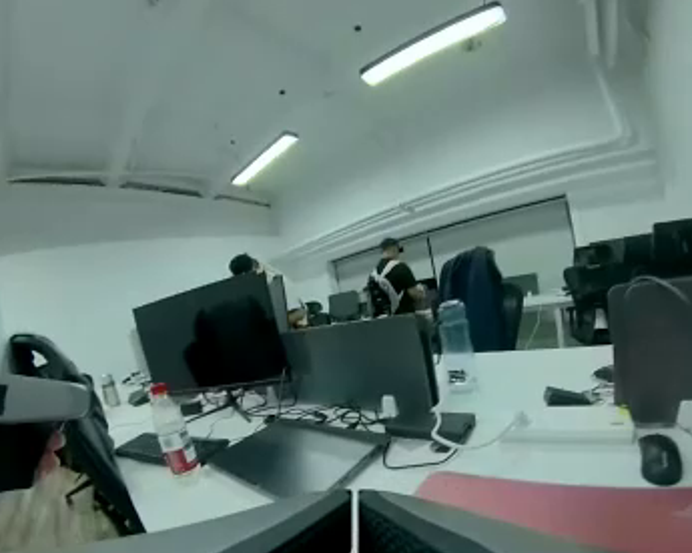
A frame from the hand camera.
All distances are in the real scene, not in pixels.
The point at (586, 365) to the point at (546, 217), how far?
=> 9.5 ft.
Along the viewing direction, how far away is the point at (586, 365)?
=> 2.3 ft.
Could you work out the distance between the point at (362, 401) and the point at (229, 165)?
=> 14.4 ft.
